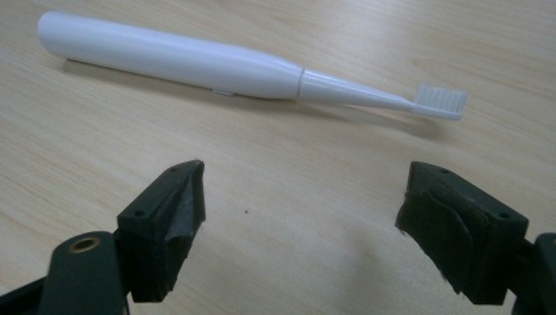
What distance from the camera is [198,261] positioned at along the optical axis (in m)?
0.118

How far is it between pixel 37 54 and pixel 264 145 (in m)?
0.157

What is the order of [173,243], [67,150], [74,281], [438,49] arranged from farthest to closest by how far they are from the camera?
1. [438,49]
2. [67,150]
3. [173,243]
4. [74,281]

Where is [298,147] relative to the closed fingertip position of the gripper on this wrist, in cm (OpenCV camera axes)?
(0.2, -1.1, 3.4)

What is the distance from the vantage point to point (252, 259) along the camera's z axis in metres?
0.119

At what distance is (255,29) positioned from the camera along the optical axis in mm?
193

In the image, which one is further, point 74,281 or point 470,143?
point 470,143

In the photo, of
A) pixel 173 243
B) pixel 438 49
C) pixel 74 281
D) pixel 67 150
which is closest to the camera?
pixel 74 281

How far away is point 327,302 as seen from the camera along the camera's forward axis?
4.38 inches

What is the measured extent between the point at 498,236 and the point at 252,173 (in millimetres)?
98

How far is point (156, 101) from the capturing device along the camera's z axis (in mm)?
160

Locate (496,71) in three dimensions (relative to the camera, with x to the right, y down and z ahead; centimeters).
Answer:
(13.8, -5.4, 17.8)

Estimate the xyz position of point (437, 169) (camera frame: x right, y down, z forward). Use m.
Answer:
(0.048, 0.004, 0.085)

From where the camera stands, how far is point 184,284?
0.372ft

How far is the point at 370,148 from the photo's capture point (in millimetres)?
147

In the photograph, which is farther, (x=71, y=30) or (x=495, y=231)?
(x=71, y=30)

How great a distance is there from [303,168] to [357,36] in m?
0.110

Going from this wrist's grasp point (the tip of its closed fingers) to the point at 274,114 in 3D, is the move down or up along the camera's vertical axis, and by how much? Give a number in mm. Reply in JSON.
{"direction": "up", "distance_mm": 30}

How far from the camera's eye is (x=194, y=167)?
0.087 metres

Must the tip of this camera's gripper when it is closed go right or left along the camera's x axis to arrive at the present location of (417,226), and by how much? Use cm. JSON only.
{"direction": "right", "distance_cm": 3.4}

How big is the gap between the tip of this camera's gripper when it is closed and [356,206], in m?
0.037

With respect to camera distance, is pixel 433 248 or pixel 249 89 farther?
pixel 249 89

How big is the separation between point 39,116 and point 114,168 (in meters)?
0.058

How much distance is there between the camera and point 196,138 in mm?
148

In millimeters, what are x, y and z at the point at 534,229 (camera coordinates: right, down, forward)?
(116, 32, 128)

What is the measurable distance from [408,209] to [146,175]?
4.54 inches

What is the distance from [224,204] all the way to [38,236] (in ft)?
0.263
